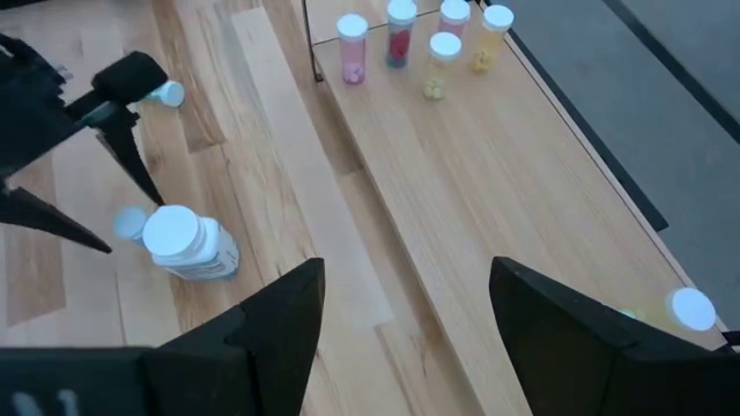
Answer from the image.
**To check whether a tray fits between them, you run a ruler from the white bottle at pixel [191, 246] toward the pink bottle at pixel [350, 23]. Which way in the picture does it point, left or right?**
right

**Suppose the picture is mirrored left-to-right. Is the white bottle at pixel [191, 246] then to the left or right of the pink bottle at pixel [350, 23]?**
right

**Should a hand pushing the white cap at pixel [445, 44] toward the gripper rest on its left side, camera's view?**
no

